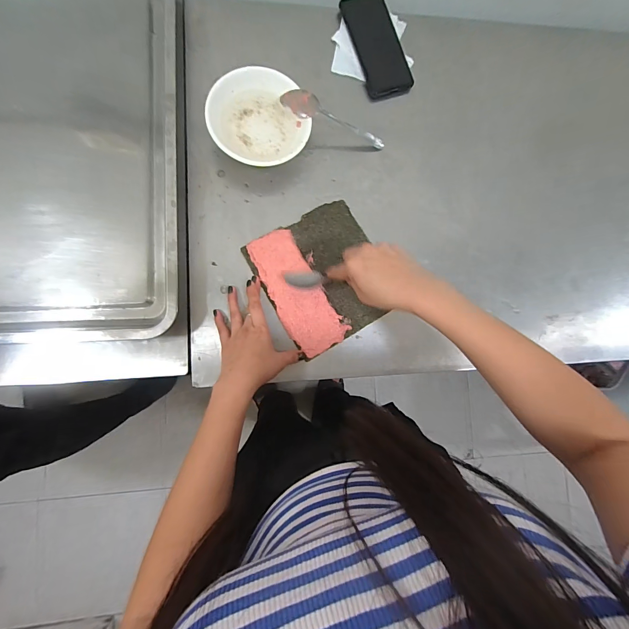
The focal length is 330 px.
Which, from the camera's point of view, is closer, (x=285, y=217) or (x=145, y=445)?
(x=285, y=217)

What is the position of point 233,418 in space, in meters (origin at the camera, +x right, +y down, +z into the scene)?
(-0.087, 0.112, 0.355)

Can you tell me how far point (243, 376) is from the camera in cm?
38.6

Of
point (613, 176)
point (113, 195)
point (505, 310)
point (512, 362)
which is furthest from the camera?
point (613, 176)

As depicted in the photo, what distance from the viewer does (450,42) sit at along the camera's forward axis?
1.822ft

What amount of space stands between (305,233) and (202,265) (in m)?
0.16

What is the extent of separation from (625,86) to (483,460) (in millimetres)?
1262

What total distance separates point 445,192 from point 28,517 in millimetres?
1587

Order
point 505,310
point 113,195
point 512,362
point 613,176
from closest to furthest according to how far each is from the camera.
point 512,362 → point 113,195 → point 505,310 → point 613,176

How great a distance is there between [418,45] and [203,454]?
0.69 metres

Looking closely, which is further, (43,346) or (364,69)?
(364,69)

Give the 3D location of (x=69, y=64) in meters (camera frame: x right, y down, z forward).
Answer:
(-0.384, -0.391, 0.518)

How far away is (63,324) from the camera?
1.445 ft

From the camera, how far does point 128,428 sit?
1.10 metres

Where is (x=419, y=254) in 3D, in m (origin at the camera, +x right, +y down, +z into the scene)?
(0.170, -0.098, 0.538)

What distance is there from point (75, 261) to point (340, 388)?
985 millimetres

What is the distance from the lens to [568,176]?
59.4 cm

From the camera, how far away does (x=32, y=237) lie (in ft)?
1.53

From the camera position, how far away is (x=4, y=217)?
0.47 meters

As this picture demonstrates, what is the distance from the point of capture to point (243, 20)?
51.0 cm

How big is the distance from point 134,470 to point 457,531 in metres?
1.25

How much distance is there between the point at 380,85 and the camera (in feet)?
1.79

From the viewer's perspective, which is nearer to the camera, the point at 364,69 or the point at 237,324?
the point at 237,324
